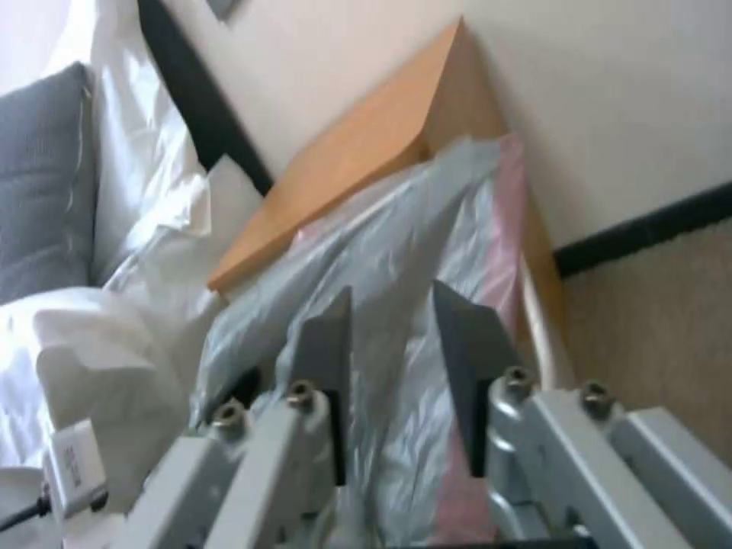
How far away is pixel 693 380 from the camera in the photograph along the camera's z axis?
0.53m

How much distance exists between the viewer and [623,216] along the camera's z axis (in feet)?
2.24

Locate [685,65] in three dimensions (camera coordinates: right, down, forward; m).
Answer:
(0.472, -0.231, 0.541)

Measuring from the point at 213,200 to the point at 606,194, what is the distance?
2.384 ft

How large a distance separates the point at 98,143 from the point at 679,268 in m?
1.04

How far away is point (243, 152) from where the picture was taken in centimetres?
82.6

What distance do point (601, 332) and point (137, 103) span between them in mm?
902

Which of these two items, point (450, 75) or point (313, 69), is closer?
point (450, 75)

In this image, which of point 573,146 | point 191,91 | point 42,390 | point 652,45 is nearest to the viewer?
point 42,390

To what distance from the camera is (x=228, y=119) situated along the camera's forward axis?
80.3 cm

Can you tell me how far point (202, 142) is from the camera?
2.556 ft

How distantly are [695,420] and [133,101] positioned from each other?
979 millimetres

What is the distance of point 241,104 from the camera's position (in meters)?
0.80

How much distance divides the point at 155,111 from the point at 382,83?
426 millimetres

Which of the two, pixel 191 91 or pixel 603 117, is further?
pixel 191 91

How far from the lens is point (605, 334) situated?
2.134 ft

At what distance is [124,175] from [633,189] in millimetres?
915

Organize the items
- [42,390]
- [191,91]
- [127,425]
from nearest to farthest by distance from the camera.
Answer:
[42,390] < [127,425] < [191,91]

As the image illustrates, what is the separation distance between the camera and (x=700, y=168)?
60.5cm

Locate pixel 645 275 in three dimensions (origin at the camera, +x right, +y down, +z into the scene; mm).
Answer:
(505, 0, 663)

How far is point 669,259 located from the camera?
0.65 meters

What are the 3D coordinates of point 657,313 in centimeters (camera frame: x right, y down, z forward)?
(48.7, 4.8, 61.2)
